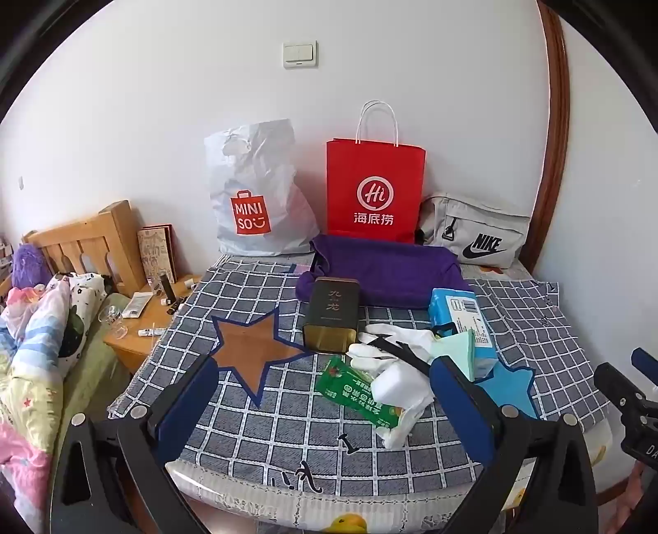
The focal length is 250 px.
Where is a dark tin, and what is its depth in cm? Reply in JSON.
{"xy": [333, 316], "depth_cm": 36.8}
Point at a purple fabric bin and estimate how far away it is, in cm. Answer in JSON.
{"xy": [382, 270], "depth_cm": 56.4}
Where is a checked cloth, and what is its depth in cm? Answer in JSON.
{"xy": [287, 427], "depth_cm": 28.6}
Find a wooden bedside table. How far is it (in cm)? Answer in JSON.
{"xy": [139, 324], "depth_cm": 63.5}
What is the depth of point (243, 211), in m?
0.516
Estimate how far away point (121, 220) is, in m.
0.649
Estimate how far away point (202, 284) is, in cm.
51.2
